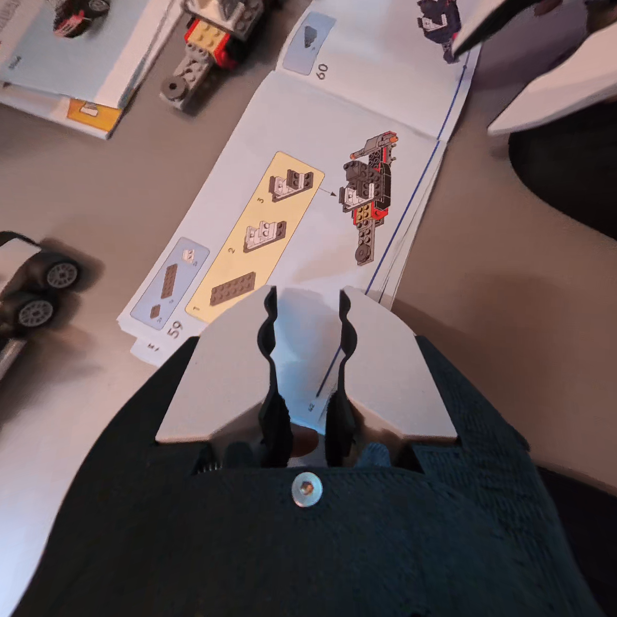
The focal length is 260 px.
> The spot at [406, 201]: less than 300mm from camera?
yes
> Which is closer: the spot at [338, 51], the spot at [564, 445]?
the spot at [564, 445]
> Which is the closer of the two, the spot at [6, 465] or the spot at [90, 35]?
Closer: the spot at [6, 465]
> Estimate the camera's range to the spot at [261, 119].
It's 169mm away.
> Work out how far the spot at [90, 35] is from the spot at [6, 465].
It comes to 276mm.
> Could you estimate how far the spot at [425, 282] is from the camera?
157mm from the camera.
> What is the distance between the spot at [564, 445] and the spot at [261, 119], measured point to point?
259mm or so.
